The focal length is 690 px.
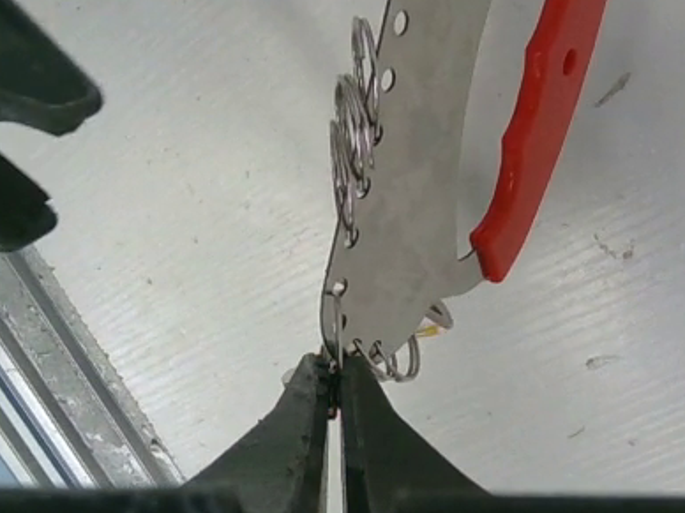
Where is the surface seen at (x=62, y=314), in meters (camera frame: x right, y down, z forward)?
(-0.126, 0.026, 0.308)

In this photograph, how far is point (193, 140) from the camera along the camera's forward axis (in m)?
0.271

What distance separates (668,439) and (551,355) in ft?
0.180

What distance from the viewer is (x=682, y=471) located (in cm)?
25.7

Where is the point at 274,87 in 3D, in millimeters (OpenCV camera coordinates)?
(-25, -63, 258)

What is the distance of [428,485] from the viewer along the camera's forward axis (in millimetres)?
78

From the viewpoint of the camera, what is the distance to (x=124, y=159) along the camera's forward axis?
28.0 cm

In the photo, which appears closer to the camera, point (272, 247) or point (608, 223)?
point (608, 223)

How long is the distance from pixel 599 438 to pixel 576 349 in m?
0.038

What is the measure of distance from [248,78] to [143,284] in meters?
0.098

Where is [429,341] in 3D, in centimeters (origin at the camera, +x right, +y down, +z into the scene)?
(3.4, 3.3, 26.9)

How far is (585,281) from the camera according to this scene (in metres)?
0.249

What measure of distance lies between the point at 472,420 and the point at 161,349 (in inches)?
5.34

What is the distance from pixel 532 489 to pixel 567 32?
0.596 ft

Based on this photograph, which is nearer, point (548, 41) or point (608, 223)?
point (548, 41)

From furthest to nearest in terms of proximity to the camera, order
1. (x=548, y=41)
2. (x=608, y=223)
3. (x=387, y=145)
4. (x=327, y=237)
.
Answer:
(x=327, y=237), (x=608, y=223), (x=548, y=41), (x=387, y=145)

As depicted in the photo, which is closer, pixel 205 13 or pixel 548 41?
pixel 548 41

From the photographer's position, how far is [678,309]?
0.244 meters

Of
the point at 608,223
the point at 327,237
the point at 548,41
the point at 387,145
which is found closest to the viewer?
the point at 387,145

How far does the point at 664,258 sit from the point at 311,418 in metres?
0.183

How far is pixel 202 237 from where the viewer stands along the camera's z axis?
0.280 metres

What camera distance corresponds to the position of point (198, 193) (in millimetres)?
276

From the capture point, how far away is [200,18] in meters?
0.259
